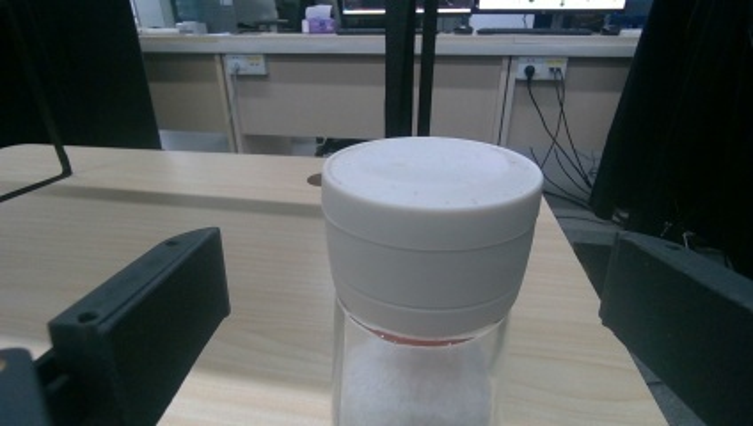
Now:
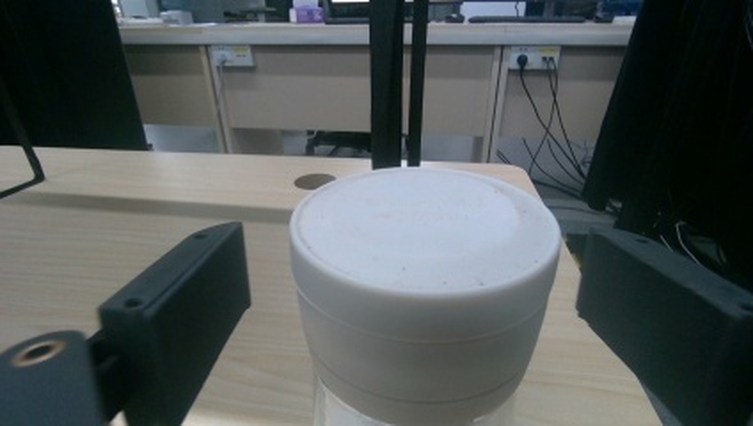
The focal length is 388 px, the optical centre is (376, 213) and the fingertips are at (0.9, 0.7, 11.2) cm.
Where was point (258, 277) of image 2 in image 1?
[272, 262]
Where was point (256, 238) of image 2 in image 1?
[271, 228]
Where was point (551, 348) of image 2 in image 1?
[550, 328]
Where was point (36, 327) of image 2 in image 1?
[66, 301]
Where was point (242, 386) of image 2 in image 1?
[261, 353]
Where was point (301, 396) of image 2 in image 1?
[315, 363]
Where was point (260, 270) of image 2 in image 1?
[274, 256]
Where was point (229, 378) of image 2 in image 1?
[249, 347]
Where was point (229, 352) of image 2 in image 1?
[247, 326]
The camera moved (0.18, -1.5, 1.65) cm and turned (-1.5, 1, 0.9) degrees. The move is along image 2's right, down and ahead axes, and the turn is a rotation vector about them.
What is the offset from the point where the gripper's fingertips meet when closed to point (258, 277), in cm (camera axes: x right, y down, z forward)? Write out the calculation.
Match in image 1: (272, 262)
Lens distortion: small
Corrected for the turn = (272, 262) rotated by (1.5, -1, -0.9) degrees = (266, 254)
Shift in y = 254 - 277 = -23 px
Pixels from centre = 254 - 213 = 41 px
Depth = (focal length * move down - pixels from centre * move ahead) / shift = (388 * (-1.5) - 41 * 1.65) / (-23) = (-582 - 67.65) / (-23) = -649.65 / (-23) = 28.2 cm
Right of the camera = (x - centre x) * depth / focal length = (258 - 376) * 28.2 / 388 = -8.6 cm
Down from the camera = (y - centre y) * depth / focal length = (277 - 213) * 28.2 / 388 = 4.7 cm
Offset = (right, down, depth) - fingertips = (-8.6, 4.7, 28.2) - (0.9, 0.7, 11.2) = (-9.5, 4.0, 17.0) cm
Between the fingers? no
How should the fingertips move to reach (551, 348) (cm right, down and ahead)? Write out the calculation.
Match in image 1: (550, 328)
Lens distortion: small
Corrected for the turn = (550, 328) rotated by (1.5, -1, -0.9) degrees = (542, 314)
Shift in y = 314 - 348 = -34 px
Pixels from centre = 314 - 213 = 101 px
Depth = (focal length * move down - pixels from centre * move ahead) / shift = (388 * (-1.5) - 101 * 1.65) / (-34) = (-582 - 166.65) / (-34) = -748.65 / (-34) = 22.0 cm
Right of the camera: about 10.0 cm
Down from the camera: about 7.8 cm
Offset = (right, down, depth) - fingertips = (10.0, 7.8, 22.0) - (0.9, 0.7, 11.2) = (9.1, 7.1, 10.8) cm
Between the fingers? no
